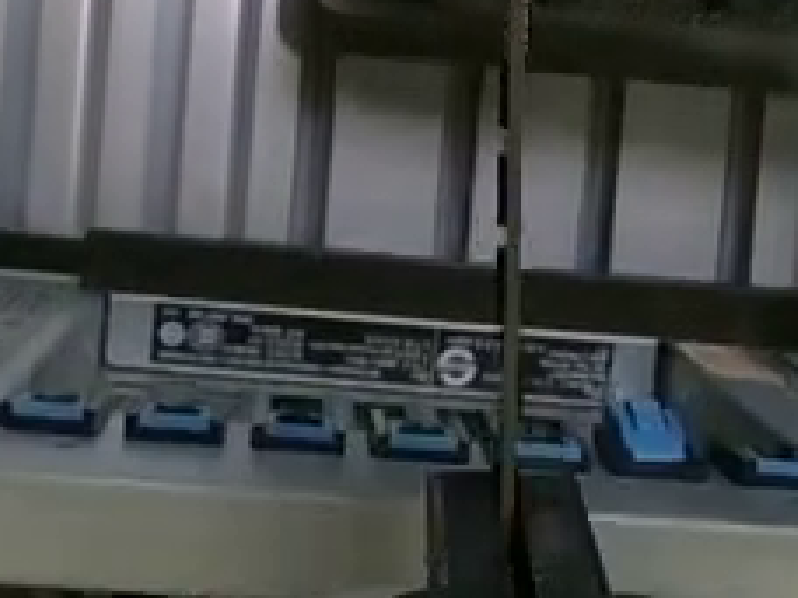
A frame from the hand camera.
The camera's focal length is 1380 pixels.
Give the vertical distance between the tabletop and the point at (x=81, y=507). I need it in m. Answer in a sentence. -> The point at (x=81, y=507) is 0.169 m above the tabletop.
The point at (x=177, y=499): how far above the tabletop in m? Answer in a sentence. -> Relative to the tabletop, the height of the point at (x=177, y=499) is 0.169 m.
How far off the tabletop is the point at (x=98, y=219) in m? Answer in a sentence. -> Relative to the tabletop, the height of the point at (x=98, y=219) is 0.000 m.
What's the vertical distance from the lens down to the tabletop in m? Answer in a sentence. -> The camera is 0.371 m above the tabletop.
